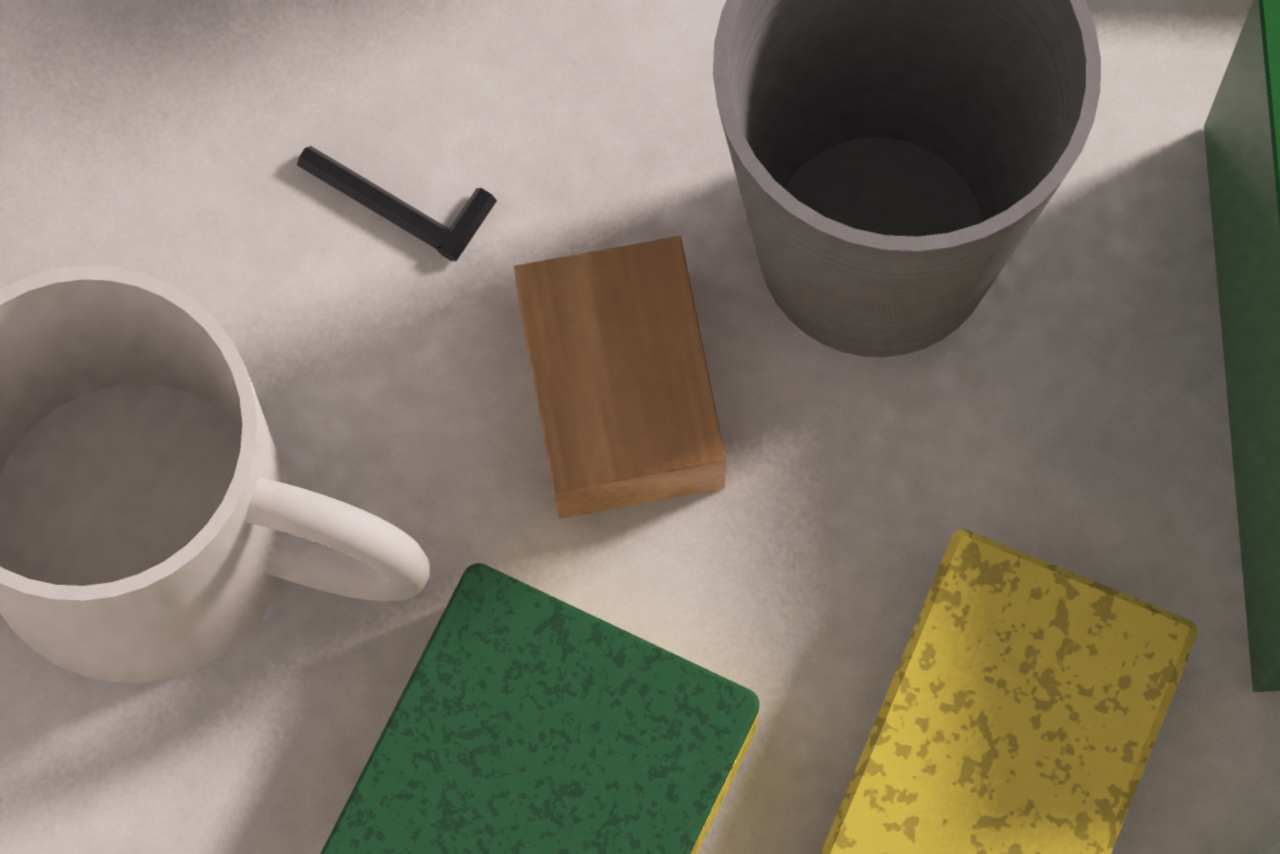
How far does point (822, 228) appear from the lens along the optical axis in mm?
759

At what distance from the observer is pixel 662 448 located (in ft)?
2.75

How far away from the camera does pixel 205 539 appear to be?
775 millimetres

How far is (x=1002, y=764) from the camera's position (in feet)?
2.67

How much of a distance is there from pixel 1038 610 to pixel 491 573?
11.9cm

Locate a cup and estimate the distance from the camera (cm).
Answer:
(898,151), 87.9 cm

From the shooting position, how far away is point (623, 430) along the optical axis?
84.0 centimetres

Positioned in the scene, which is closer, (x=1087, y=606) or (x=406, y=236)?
(x=1087, y=606)

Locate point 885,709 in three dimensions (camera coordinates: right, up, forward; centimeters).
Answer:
(5.3, -6.1, 81.8)

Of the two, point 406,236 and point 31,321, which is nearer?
point 31,321

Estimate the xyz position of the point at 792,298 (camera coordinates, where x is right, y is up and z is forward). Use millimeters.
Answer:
(34, 28, 844)

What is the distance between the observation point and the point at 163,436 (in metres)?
0.86

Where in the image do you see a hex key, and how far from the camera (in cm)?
(400, 209), 87.4 cm

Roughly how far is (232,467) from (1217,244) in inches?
9.05

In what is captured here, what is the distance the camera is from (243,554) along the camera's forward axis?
0.81 m

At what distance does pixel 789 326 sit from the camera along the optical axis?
872 millimetres

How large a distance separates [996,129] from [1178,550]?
0.340 feet

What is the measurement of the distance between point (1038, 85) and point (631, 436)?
0.12 meters
